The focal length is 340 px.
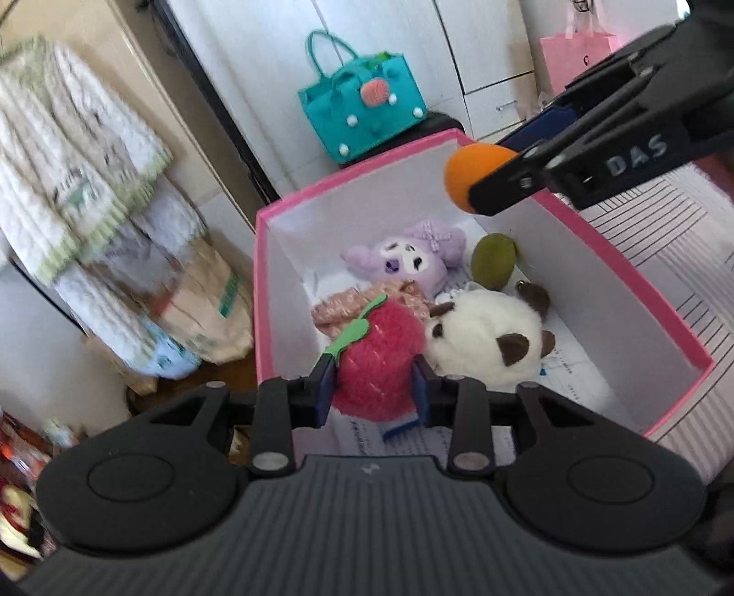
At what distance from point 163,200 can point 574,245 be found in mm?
1075

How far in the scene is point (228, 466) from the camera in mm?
54

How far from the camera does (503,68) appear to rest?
0.93 meters

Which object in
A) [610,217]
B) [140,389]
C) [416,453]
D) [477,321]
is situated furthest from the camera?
[140,389]

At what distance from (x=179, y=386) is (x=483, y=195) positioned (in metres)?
1.44

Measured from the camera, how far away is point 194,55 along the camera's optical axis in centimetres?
68.1

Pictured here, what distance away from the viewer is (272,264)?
27.0 centimetres

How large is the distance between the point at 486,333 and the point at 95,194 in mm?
823

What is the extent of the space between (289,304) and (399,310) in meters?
0.14

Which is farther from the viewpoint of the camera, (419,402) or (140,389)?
(140,389)

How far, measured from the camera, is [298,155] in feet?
3.11

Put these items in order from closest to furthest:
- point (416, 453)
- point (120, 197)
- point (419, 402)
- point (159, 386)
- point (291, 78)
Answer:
point (419, 402) < point (416, 453) < point (120, 197) < point (291, 78) < point (159, 386)

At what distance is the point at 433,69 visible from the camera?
88.9 cm

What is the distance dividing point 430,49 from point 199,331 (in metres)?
1.08

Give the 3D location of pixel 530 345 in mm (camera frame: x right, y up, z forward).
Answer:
(84, -32, 162)

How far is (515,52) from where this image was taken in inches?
35.30

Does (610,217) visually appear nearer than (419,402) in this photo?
No

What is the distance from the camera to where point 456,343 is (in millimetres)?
169

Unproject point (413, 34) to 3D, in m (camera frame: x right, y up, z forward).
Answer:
(0.129, 0.727, 0.799)

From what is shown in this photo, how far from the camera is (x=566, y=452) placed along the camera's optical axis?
0.178 feet

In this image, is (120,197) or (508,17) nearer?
(120,197)

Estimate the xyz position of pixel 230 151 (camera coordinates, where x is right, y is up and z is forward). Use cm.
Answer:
(-49.8, 47.6, 110.0)

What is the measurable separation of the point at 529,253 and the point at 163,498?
0.27m
